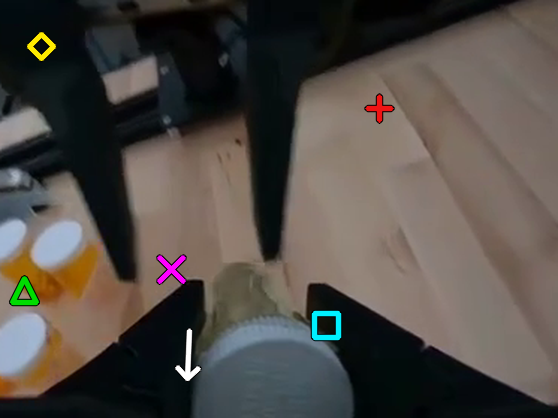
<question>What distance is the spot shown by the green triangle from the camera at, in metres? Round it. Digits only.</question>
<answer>0.40</answer>
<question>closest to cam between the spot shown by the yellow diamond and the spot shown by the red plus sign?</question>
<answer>spot shown by the yellow diamond</answer>
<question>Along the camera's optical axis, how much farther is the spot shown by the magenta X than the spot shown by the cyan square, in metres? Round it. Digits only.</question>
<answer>0.31</answer>
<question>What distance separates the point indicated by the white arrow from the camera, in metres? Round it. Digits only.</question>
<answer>0.08</answer>
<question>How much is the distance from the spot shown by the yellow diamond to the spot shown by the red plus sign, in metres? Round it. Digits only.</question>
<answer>0.39</answer>
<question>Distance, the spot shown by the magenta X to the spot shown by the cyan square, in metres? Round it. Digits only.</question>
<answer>0.33</answer>
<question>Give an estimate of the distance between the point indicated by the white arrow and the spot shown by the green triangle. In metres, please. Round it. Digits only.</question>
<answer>0.38</answer>
